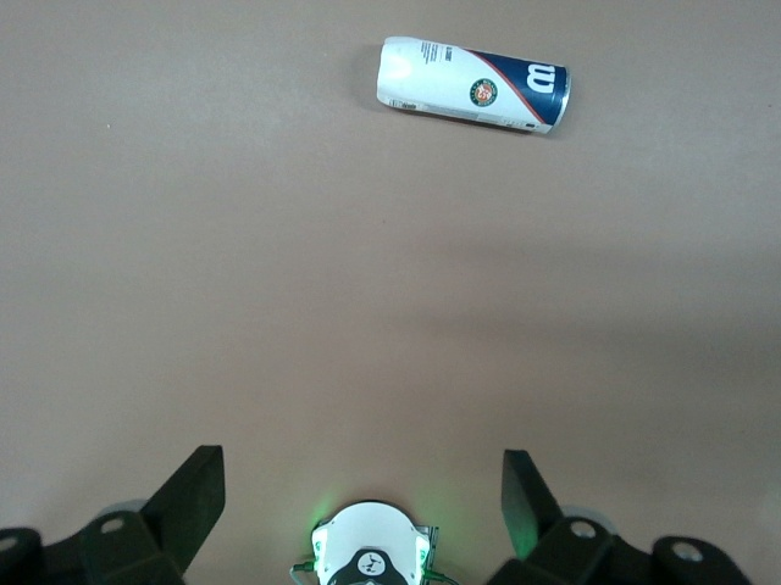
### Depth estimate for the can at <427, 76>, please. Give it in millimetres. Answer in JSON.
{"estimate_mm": 514}

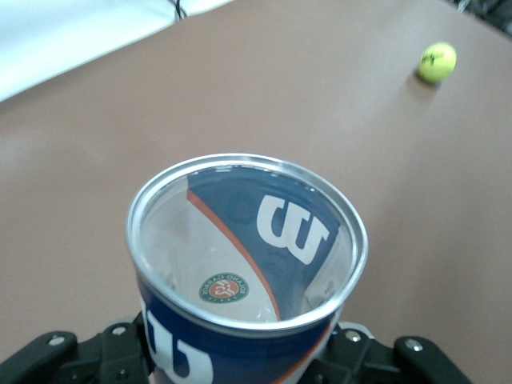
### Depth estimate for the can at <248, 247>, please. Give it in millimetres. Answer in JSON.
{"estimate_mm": 159}

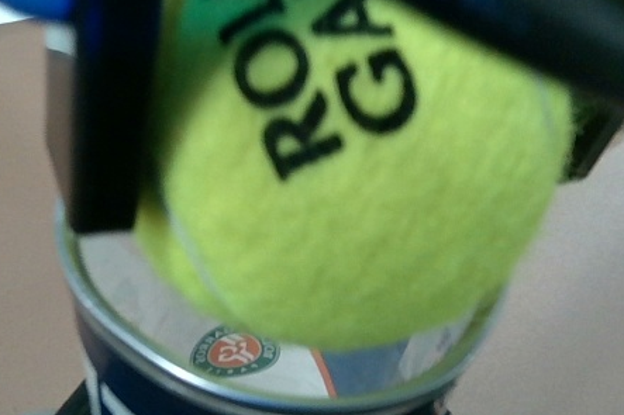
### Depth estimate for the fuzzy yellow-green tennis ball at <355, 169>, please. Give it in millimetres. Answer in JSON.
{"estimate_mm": 66}

